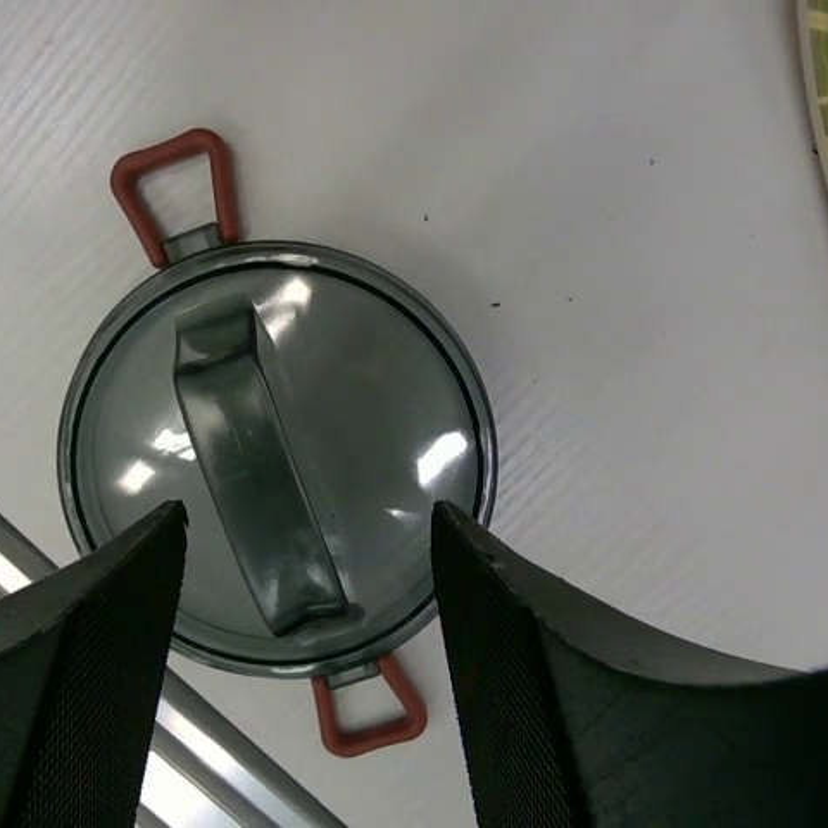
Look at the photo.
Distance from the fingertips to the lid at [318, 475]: 0.073m.
